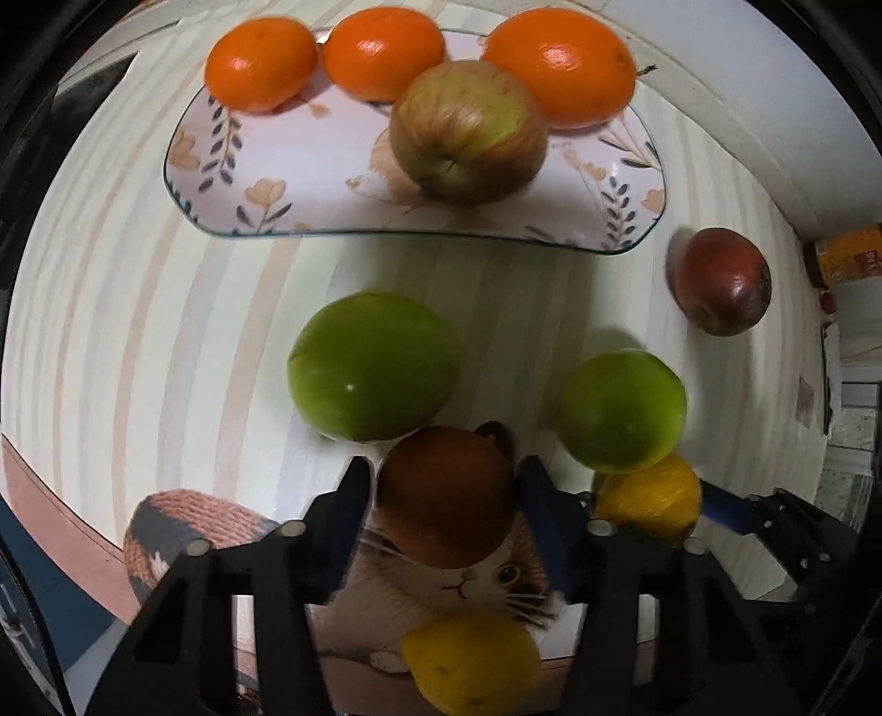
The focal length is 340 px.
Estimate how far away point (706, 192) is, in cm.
18.8
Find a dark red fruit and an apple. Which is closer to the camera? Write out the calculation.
Dark red fruit: pixel (721, 282), depth ~ 12.9 cm
Apple: pixel (375, 361), depth ~ 10.1 cm
Comparison: 10.1 < 12.9
Answer: apple
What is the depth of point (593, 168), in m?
0.158
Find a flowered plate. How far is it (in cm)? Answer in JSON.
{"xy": [310, 167], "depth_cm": 13.4}
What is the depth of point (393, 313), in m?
0.107
